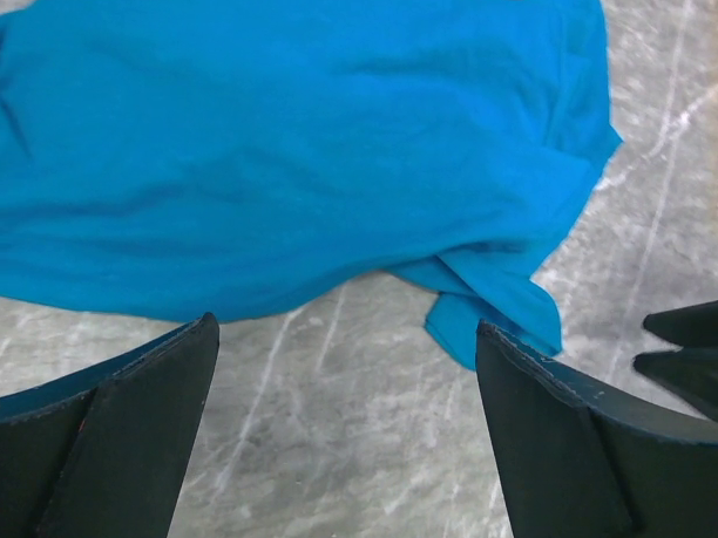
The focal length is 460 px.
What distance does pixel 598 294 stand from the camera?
39.3 cm

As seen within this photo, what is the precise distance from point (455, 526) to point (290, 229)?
243mm

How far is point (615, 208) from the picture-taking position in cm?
40.6

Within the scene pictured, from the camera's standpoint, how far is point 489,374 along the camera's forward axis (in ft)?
0.431

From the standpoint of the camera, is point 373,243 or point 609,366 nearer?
point 373,243

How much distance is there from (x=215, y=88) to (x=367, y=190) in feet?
0.340

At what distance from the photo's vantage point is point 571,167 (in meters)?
0.340

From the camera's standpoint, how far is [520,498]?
4.14 inches

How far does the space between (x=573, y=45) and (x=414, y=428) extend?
319mm

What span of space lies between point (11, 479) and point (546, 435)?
0.090m

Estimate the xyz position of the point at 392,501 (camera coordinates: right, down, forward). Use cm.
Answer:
(2.2, 15.6, 30.4)

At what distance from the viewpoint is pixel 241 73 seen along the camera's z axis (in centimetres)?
25.7

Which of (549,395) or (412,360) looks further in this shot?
(412,360)

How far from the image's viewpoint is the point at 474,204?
307 millimetres

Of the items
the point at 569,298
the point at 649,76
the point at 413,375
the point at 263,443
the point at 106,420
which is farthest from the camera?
the point at 649,76

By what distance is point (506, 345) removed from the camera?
11.9cm

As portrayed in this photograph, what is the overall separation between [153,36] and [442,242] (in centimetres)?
19.5

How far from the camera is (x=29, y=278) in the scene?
22.3 centimetres

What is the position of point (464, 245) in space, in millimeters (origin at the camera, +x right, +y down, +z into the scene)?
(69, -15, 302)

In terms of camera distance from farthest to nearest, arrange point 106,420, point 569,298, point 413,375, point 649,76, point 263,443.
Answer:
point 649,76 > point 569,298 > point 413,375 > point 263,443 > point 106,420

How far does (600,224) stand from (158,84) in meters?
0.357

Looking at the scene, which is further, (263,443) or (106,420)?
(263,443)

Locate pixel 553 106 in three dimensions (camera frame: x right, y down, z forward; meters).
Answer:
(0.144, -0.121, 0.338)
